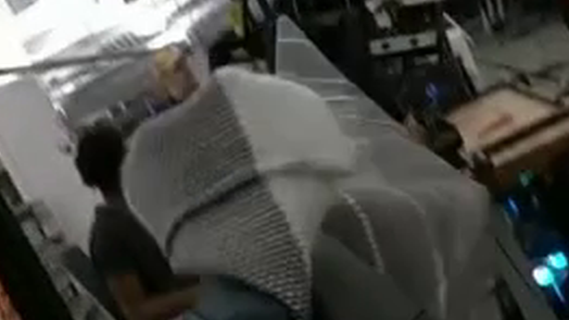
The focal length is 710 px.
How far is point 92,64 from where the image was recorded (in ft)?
15.622

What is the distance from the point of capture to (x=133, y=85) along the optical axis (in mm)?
4840

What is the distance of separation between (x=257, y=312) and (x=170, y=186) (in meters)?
0.029

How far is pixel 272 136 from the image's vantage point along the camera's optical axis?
3.76 inches

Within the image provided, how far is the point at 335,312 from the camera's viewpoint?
7.7 cm

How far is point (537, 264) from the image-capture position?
2.676 metres

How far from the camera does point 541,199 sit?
286.8 centimetres

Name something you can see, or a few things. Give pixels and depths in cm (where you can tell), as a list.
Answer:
- fabric (250, 190): 9.2 cm
- person (111, 242)

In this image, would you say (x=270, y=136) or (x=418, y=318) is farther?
(x=270, y=136)

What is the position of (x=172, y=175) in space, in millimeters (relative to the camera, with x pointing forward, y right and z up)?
(97, -16, -2)

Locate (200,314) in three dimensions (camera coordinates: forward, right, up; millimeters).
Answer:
(74, -9, -16)

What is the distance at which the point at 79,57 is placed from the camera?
473.8cm

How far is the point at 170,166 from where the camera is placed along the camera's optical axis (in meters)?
0.098

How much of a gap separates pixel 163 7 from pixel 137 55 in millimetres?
380

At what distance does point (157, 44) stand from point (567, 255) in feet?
10.149

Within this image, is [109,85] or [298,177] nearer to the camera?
[298,177]

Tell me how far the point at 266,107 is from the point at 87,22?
4.934 metres

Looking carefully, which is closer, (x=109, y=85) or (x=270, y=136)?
(x=270, y=136)
